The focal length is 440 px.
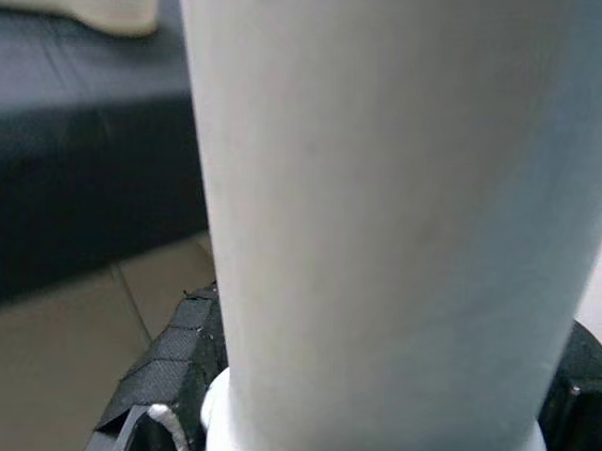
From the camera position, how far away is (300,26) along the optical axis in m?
0.04

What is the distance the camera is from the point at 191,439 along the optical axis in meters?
0.06

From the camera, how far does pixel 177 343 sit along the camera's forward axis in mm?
71

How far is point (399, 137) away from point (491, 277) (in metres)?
0.02

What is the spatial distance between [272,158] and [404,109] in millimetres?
14

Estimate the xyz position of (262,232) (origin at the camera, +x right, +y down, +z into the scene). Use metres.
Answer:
(-0.004, 0.001, 0.050)

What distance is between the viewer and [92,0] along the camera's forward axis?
269mm

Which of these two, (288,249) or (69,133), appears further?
(69,133)

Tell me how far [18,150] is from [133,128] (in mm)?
56

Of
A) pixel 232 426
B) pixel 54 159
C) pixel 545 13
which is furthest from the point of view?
pixel 54 159

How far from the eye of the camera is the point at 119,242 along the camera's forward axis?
0.28m

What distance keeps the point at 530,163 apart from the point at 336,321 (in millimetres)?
26

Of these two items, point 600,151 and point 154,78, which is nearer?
point 600,151

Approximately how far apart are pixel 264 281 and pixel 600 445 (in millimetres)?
53

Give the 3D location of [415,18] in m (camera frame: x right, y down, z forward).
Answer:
(0.010, -0.018, 0.037)

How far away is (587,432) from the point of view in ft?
0.20

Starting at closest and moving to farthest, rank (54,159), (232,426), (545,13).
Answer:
(545,13) → (232,426) → (54,159)

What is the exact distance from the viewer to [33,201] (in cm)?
22.5

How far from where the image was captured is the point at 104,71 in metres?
0.25

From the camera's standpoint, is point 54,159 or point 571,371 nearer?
point 571,371

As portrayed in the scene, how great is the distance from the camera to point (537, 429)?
61mm

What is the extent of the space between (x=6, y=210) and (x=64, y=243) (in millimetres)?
39

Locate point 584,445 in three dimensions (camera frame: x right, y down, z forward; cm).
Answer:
(4.1, 3.2, 6.1)
